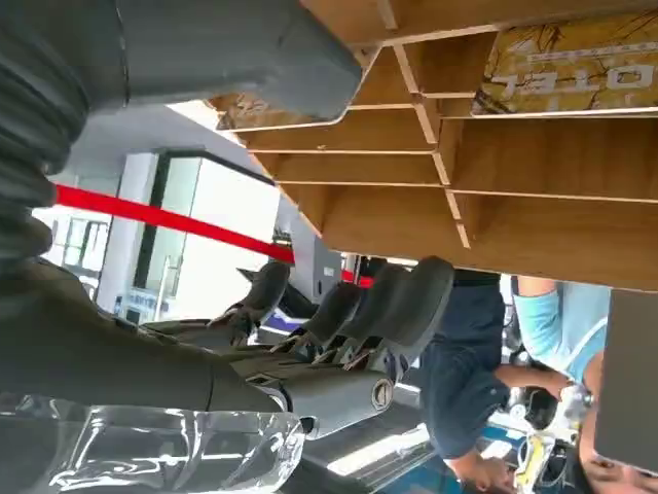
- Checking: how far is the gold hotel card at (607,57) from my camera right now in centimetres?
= 10.4
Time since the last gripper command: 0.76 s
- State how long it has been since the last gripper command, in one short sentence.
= It has been 0.76 s since the last gripper command.
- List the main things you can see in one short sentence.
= A dark robot hand, a wooden compartment unit, gold cards, a red strip and people in the background are in view.
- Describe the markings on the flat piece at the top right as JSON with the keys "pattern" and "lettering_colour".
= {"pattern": "dark branch-like lines on gold", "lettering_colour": "white"}
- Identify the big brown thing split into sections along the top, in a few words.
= A wooden compartment organizer
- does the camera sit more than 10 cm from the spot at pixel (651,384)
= yes
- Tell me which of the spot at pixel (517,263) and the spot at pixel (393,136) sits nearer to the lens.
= spot at pixel (393,136)
